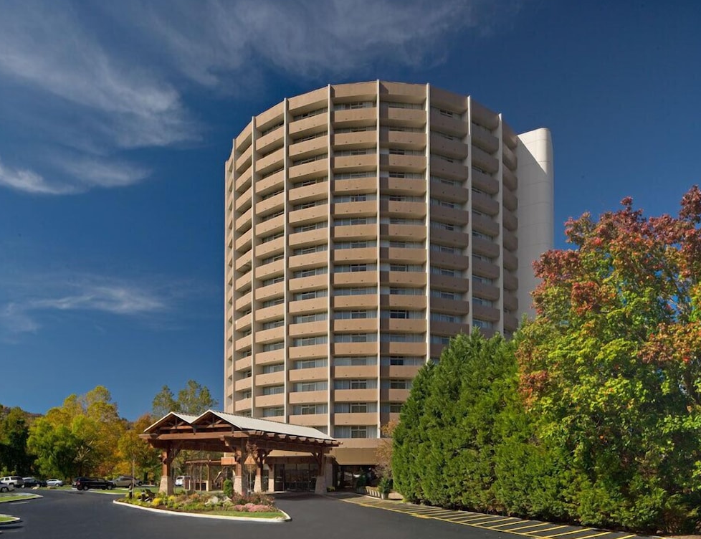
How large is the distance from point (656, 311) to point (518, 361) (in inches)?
292

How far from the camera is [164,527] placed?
31.7m

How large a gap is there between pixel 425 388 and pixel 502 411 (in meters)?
11.3

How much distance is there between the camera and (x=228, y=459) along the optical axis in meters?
63.8

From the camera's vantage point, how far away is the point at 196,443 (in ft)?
176

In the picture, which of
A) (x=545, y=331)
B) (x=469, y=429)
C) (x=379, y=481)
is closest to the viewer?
(x=545, y=331)

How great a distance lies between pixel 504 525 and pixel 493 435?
6444mm

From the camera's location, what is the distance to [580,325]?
1204 inches

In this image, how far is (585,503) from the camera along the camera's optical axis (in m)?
32.8

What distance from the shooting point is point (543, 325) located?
110ft

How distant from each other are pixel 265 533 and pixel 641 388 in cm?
1729

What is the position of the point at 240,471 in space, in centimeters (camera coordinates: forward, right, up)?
(4615, -760, -1395)

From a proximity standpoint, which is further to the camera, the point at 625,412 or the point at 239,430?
the point at 239,430

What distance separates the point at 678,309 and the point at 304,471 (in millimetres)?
57810

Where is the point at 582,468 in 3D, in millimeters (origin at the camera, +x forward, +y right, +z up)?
(33480, 11636, -9985)

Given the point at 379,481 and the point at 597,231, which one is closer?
the point at 597,231

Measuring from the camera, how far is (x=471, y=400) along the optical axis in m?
42.0

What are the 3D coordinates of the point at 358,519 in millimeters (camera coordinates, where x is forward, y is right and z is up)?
(35880, 442, -13428)

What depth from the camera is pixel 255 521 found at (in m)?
34.4

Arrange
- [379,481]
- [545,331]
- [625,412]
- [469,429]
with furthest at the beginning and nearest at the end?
[379,481] > [469,429] > [545,331] > [625,412]

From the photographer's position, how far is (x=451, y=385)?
4477 centimetres

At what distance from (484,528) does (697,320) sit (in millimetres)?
14050

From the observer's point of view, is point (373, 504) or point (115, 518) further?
point (373, 504)
